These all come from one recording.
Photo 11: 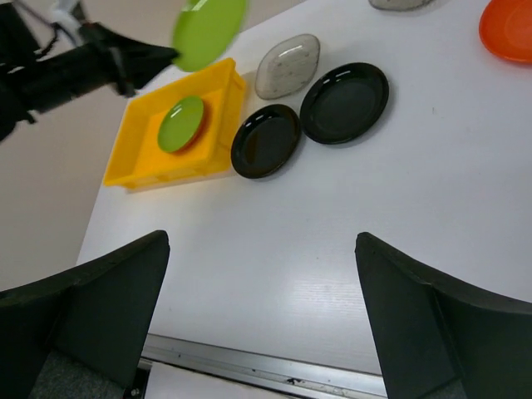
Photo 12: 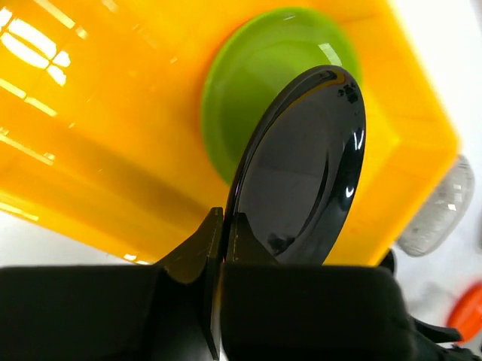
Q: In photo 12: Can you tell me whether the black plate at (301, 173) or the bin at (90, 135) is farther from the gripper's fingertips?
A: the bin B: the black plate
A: A: the bin
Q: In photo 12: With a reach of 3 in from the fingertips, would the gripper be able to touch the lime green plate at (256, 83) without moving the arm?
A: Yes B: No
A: B: No
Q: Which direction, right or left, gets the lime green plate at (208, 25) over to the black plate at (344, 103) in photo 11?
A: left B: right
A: B: right
